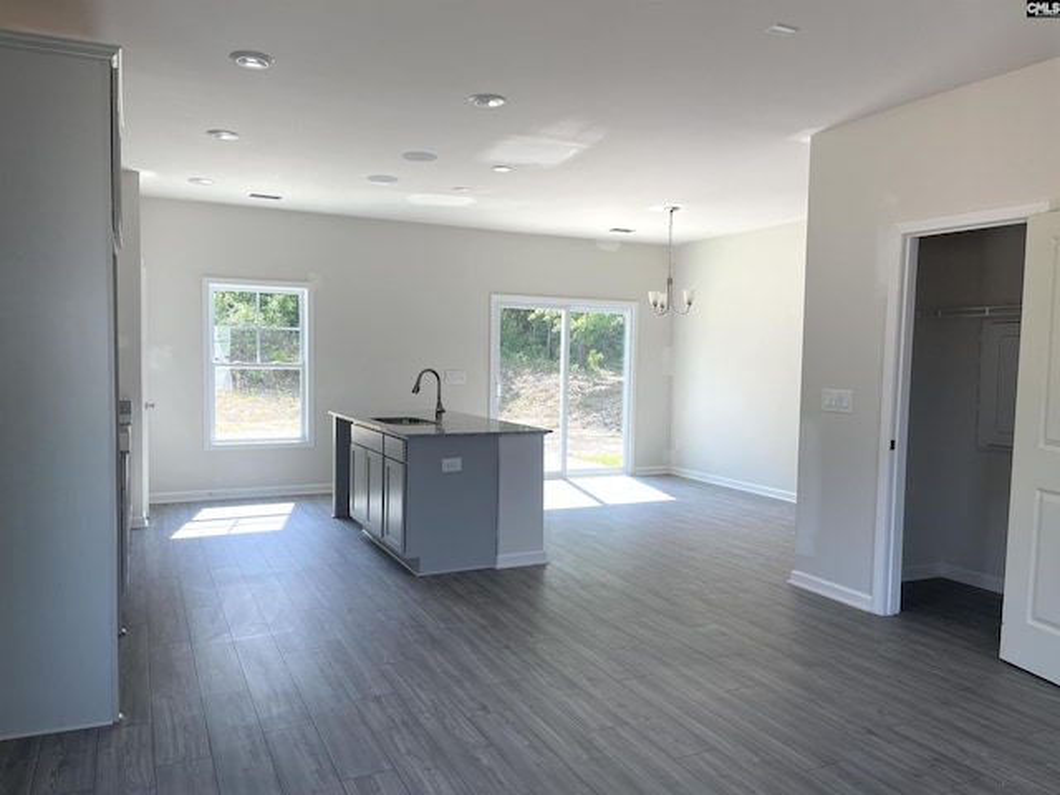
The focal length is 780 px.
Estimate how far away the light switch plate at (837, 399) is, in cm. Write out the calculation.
Opposite edges: (821, 401), (852, 401)
Physical size ~ 17.6 cm
Size in the image = 852 - 821 = 31 px
Depth = focal length * physical size / size in the image = 780 * 17.6 / 31 = 442.8 cm
